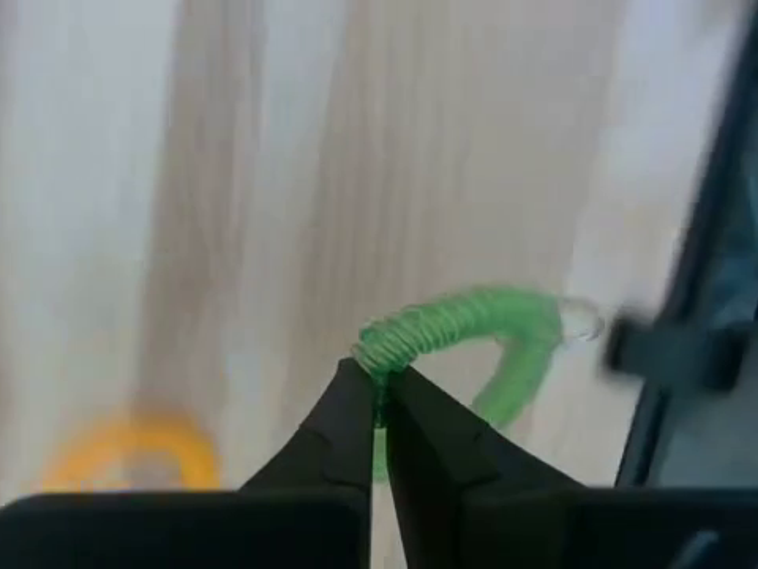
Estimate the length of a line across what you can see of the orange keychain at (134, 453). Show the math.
Actual size ~ 4.5 cm
Opposite edges: (61, 454), (213, 452)
Size in the image = sqrt((213 - 61)**2 + (454 - 452)**2) = 152 px
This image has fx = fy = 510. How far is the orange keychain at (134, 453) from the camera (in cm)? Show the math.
Depth = focal length * actual size / size in the image = 510 * 4.5 / 152 = 15.1 cm
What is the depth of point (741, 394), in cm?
19.5
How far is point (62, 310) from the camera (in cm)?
14.8
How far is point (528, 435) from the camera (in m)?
0.189
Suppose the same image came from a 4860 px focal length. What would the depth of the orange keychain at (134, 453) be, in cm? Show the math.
Depth = focal length * actual size / size in the image = 4860 * 4.5 / 152 = 143.9 cm
